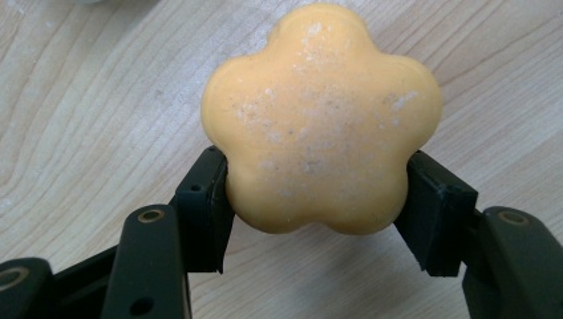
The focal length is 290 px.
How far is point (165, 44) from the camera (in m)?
0.119
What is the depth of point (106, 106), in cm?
12.7
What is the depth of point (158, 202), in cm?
13.4
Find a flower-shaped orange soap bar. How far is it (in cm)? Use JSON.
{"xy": [321, 108], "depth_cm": 6.8}
